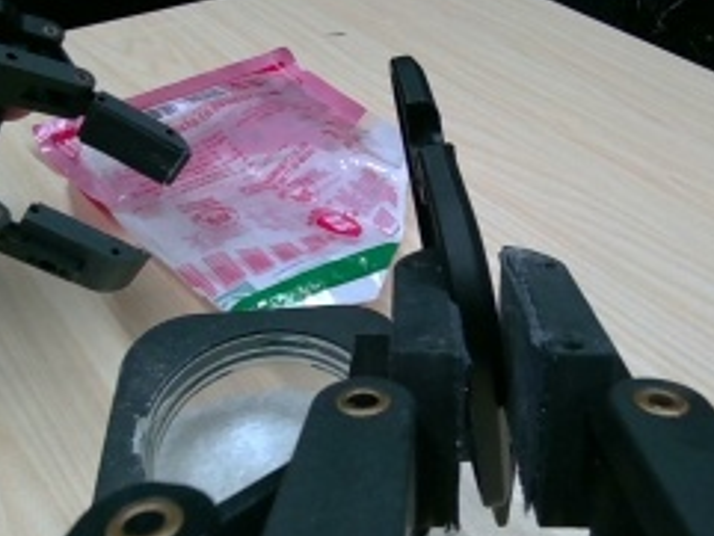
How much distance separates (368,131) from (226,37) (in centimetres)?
19.9

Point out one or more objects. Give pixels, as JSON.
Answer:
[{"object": "thin black lid", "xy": [451, 223]}]

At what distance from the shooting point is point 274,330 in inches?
6.97

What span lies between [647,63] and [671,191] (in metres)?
0.18

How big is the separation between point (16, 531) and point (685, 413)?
22.4 centimetres

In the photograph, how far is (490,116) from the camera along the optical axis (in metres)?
0.42

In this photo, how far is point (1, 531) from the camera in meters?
0.22

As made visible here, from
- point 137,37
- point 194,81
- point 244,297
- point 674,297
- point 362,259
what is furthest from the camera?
point 137,37

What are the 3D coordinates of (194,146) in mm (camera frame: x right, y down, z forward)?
(-84, -63, 344)

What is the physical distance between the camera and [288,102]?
1.201 feet

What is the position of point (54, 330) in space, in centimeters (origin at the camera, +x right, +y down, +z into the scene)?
(-12.6, 2.6, 28.2)

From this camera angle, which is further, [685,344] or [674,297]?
[674,297]

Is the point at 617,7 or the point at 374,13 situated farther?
the point at 617,7

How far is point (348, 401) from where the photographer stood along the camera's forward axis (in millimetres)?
74

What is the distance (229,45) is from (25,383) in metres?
0.30

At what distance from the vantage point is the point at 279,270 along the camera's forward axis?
26.0cm

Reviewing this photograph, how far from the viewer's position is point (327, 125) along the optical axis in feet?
1.11

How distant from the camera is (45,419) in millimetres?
251
